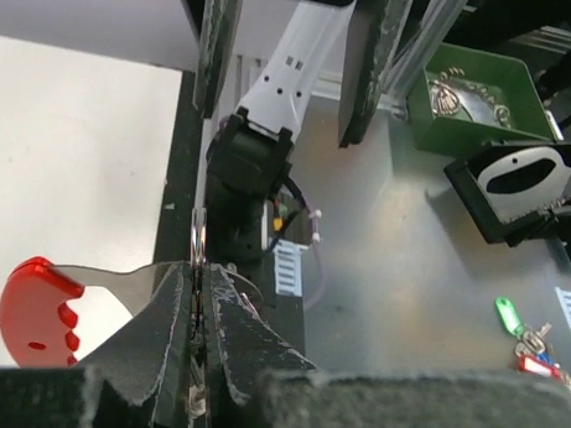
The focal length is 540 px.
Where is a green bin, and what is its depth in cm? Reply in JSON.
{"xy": [446, 135], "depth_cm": 75.0}
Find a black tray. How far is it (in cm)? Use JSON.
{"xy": [562, 222], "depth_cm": 66.9}
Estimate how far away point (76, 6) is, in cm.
76.7
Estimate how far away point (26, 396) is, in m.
0.032
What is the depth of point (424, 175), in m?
0.744
